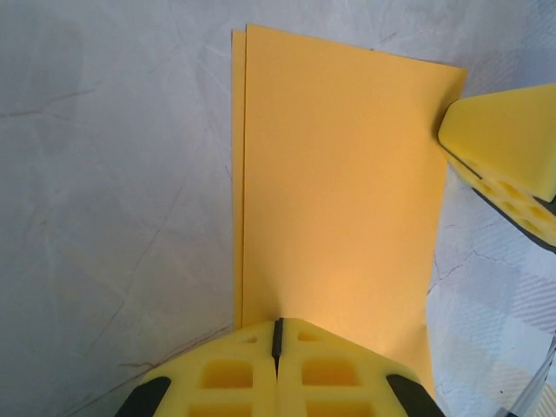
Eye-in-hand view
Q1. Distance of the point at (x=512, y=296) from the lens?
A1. roughly 26.3 centimetres

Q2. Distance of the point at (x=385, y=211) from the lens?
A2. roughly 11.3 centimetres

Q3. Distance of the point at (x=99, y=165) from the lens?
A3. roughly 5.5 centimetres

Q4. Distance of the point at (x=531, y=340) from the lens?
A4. roughly 37.2 centimetres

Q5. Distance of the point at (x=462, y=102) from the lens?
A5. roughly 11.3 centimetres

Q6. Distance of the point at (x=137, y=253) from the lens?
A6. roughly 6.3 centimetres

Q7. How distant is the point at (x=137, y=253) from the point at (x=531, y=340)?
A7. roughly 45.8 centimetres

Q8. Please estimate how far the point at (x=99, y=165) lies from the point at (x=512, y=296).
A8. roughly 30.8 centimetres

